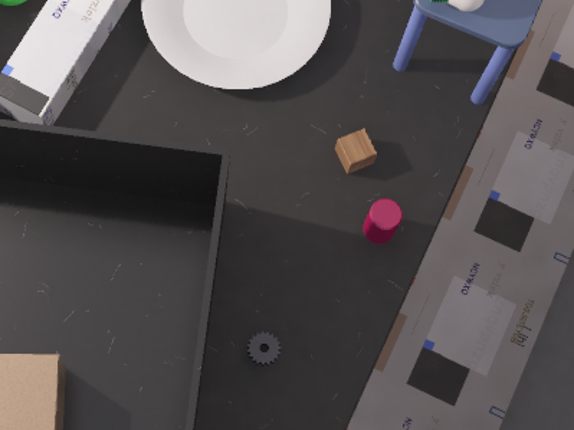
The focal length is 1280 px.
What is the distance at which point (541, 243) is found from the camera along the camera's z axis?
1914 millimetres

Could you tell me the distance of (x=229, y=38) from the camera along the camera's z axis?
41.23 inches

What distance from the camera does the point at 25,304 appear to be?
96.9 cm

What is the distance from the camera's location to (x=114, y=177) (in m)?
0.97

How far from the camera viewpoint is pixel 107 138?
0.89 meters

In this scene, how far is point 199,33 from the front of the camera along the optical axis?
104.6 cm

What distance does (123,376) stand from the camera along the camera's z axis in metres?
0.96

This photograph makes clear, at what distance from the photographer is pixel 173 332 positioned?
0.97 meters
